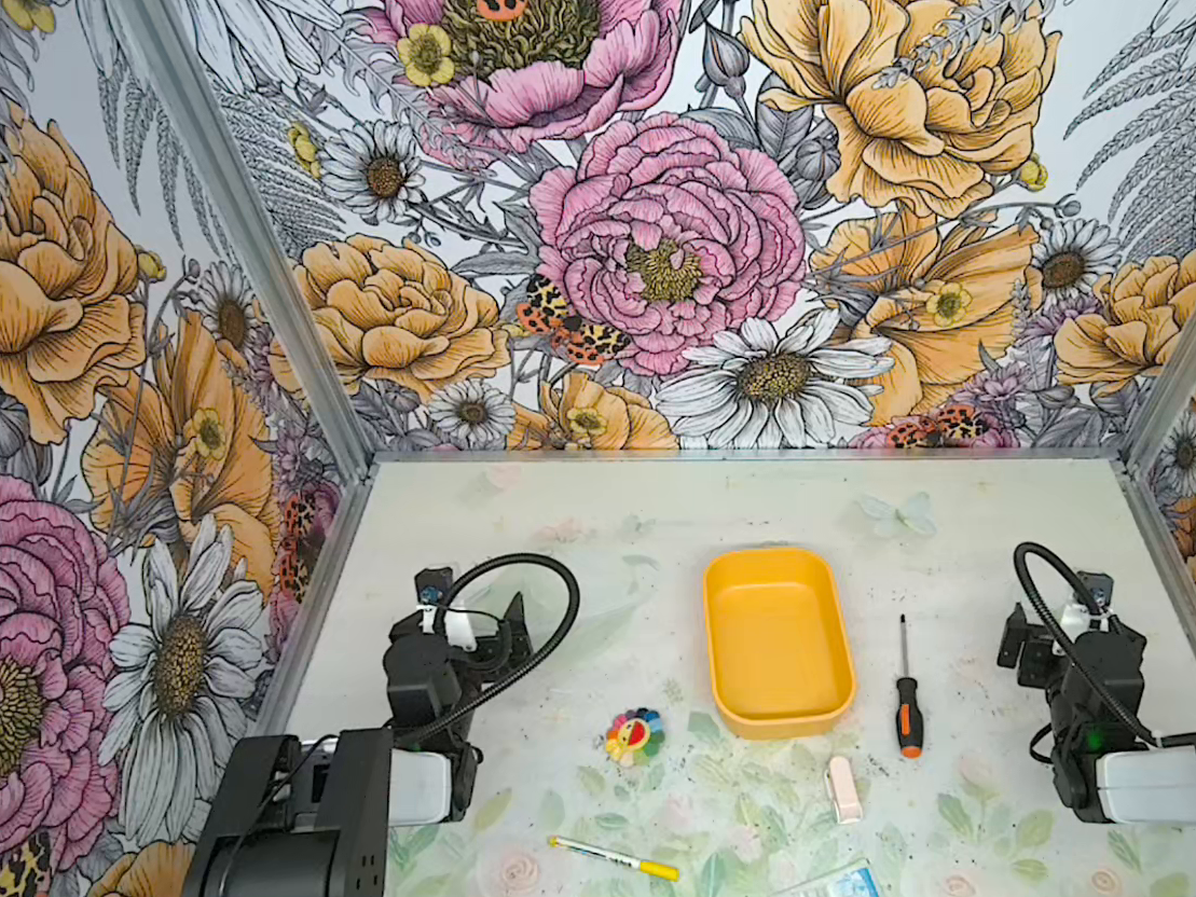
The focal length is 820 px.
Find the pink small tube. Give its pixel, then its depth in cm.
(843, 788), 88.1 cm
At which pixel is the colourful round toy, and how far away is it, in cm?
(634, 737), 93.0 cm
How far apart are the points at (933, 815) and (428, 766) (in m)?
0.535
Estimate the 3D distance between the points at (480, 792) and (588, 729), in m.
0.135
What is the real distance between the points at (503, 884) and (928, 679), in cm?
53.2
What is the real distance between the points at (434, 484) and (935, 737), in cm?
78.2
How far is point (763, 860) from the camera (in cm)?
85.9
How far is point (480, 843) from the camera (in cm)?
87.4
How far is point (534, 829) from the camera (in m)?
0.883
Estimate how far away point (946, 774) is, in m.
0.926
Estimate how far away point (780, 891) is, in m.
0.841
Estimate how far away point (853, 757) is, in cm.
93.5
